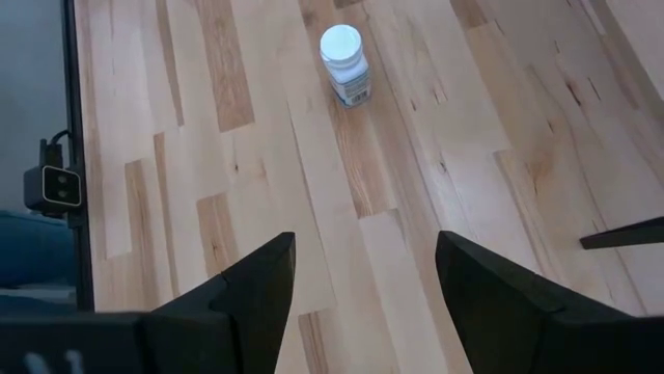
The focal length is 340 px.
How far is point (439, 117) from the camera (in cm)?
37.4
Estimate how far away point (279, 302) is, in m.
0.085
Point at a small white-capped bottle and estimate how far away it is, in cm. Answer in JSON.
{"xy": [344, 60], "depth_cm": 31.7}
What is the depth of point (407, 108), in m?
0.382
